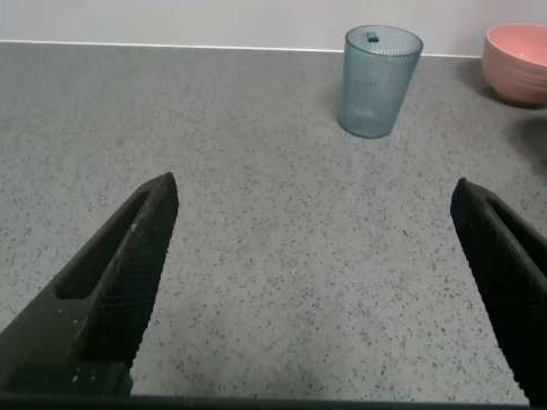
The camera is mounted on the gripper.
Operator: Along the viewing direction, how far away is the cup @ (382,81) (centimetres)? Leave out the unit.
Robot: 38.9
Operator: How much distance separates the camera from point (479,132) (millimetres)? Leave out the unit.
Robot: 466
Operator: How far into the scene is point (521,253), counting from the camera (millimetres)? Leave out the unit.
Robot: 87
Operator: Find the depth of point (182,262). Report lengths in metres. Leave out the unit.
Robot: 0.321
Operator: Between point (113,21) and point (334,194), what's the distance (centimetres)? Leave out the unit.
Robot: 49.3
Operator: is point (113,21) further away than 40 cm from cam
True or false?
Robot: true
